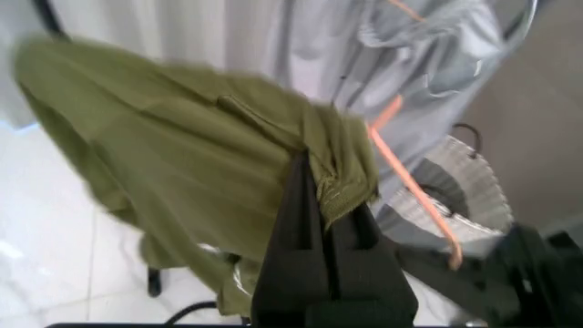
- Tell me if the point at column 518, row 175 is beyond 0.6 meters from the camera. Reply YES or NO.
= YES.
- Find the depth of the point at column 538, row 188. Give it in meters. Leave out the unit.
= 1.320
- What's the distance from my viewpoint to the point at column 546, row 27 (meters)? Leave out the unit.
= 1.235
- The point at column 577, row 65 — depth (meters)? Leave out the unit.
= 1.148
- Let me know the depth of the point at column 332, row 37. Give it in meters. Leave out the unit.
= 0.610
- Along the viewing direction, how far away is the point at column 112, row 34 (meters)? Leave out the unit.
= 1.008
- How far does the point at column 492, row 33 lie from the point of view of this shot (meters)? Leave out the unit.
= 0.427
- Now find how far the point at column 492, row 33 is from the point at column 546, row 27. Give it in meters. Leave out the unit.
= 1.198
